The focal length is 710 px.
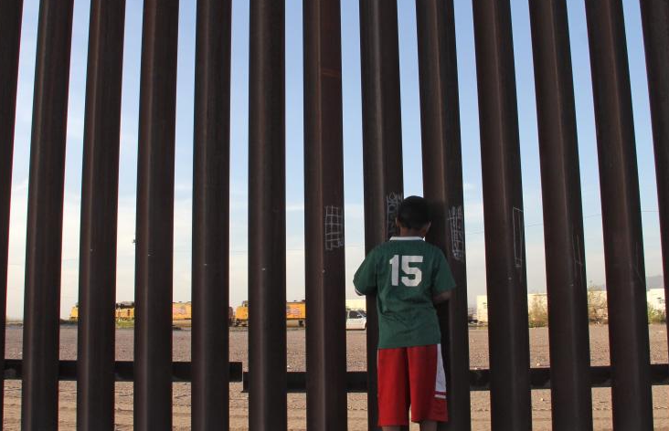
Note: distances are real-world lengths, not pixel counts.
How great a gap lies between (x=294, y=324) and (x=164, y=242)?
121ft

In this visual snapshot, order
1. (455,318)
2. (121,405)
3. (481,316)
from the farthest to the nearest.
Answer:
(481,316) > (121,405) > (455,318)

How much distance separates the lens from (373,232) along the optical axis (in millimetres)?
3790

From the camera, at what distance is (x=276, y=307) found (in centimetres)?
377

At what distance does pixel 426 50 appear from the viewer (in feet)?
13.0

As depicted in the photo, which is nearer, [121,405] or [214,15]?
[214,15]

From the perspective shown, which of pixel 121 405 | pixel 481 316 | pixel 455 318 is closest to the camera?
pixel 455 318

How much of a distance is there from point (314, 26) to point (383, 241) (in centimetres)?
129

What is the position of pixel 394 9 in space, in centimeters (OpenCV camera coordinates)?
(33, -115, 397)

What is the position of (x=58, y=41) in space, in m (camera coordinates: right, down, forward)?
(-1.63, -1.02, 4.19)

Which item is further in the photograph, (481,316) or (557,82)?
(481,316)

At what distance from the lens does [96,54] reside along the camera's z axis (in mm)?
4112

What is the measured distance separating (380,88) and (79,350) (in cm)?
219

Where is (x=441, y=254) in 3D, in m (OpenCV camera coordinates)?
(0.55, 0.20, 3.61)

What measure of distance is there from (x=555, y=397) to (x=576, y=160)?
1266 millimetres

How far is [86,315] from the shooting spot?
3884mm

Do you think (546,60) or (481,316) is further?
(481,316)

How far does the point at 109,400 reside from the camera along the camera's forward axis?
3892 millimetres

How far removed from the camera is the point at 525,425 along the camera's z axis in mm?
3646

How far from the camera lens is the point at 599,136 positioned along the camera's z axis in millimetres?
3884

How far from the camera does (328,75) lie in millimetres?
3927

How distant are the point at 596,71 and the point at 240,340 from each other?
71.4 feet

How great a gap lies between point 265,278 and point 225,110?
98 centimetres
